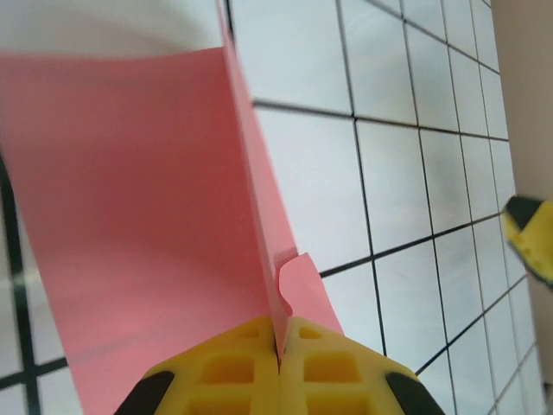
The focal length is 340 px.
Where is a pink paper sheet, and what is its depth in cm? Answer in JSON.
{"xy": [136, 160], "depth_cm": 13.8}
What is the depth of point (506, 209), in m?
0.248
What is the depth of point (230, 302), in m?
0.161
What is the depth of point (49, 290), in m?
0.115
